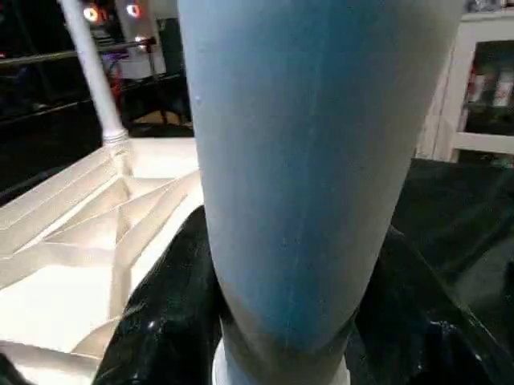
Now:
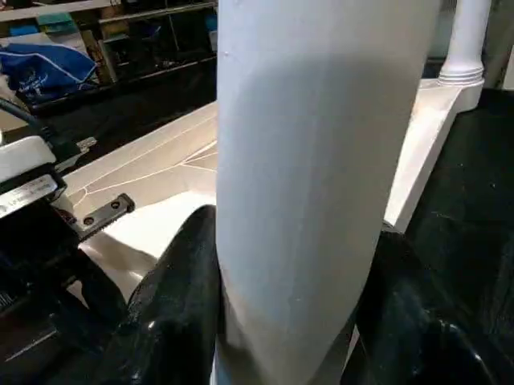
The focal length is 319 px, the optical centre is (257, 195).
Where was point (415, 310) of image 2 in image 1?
on the gripper
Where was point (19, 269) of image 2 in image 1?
out of view
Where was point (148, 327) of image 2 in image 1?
on the gripper
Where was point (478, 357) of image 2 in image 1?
on the gripper
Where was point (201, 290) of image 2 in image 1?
on the gripper
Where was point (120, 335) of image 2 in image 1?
on the gripper
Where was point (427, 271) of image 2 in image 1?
on the gripper
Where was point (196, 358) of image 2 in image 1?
on the gripper
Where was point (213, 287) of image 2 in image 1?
on the gripper
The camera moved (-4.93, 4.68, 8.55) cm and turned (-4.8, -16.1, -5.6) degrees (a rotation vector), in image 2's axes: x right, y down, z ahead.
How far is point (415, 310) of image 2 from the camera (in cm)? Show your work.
Match in image 1: it moves with the camera, so can't triangulate
Estimated depth ≈ 6.1 cm
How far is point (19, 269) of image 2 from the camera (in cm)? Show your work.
Match in image 1: out of view, so can't triangulate
Estimated depth ≈ 17.8 cm
